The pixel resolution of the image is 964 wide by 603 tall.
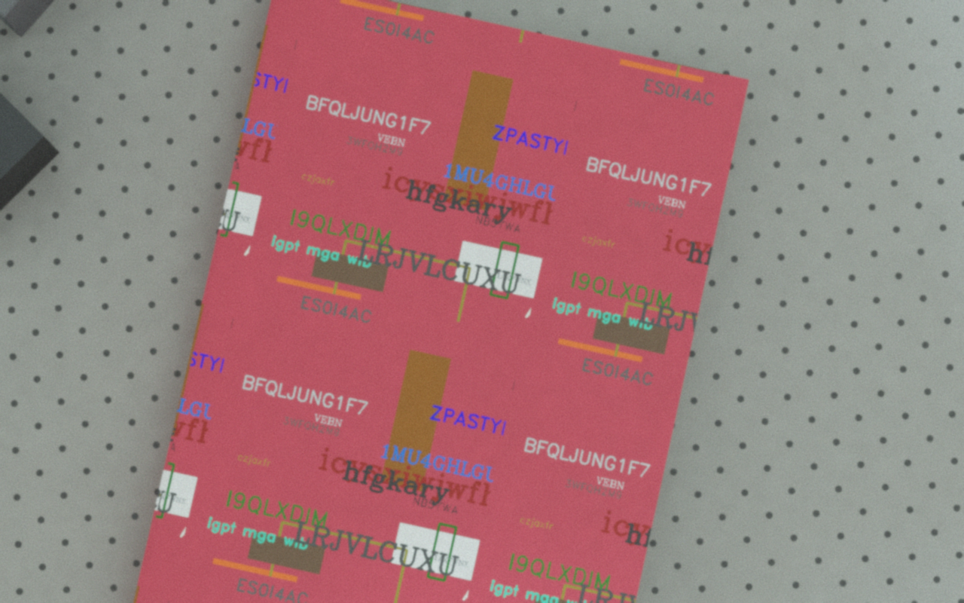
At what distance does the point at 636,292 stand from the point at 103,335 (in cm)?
18.4

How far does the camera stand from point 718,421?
1207 millimetres

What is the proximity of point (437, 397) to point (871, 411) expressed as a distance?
150 mm

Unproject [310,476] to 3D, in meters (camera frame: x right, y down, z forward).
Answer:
(-0.058, 0.059, 1.183)

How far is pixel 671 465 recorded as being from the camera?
1.205 metres

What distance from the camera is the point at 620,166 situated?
1191 mm

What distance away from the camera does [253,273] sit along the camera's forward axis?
1.188m

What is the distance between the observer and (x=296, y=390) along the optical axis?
118.5cm

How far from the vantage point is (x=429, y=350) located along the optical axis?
1186 mm

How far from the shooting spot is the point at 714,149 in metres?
1.192

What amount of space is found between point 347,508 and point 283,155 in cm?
12.1

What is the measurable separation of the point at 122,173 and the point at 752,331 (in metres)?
0.224

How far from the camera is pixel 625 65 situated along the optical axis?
1.194m

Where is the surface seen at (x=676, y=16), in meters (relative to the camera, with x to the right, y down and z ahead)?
(0.067, -0.099, 1.217)

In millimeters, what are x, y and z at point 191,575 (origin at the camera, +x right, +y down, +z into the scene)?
(-97, 92, 1180)

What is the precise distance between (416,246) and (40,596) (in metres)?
0.176

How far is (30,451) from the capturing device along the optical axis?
120.5 cm
